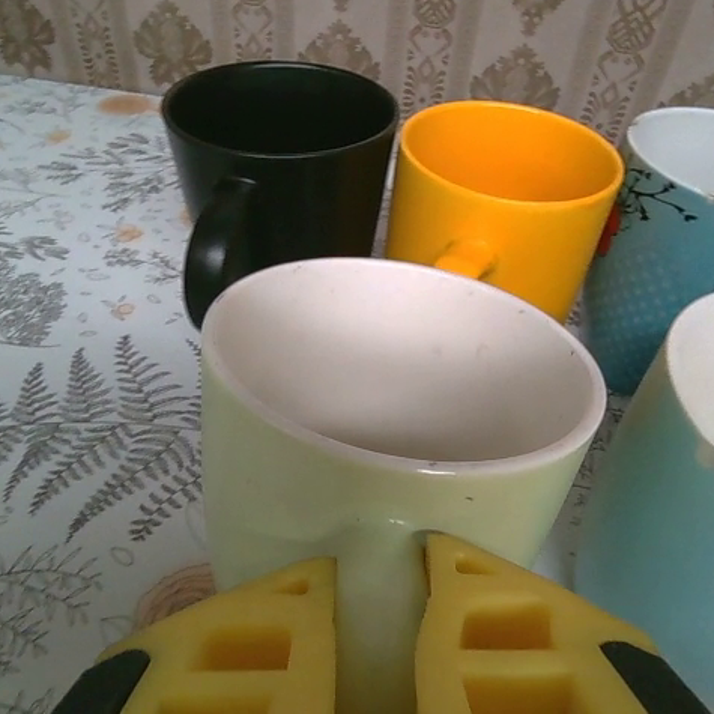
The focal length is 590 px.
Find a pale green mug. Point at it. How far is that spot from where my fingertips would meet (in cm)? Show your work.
Where the fingertips would meet: at (369, 576), depth ≈ 9.3 cm
Pale green mug: at (390, 399), depth ≈ 16.1 cm
Ahead = object depth - fingertip depth = 16.1 - 9.3 = 6.8 cm
Right of the fingertips ≈ 0.6 cm
Down from the fingertips ≈ -2.3 cm
Distance = √(ahead² + right² + down²) = √(6.8² + 0.6² + (-2.3)²) = 7.2 cm
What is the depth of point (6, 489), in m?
0.208
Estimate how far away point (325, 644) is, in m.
0.063
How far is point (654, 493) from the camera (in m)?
0.126
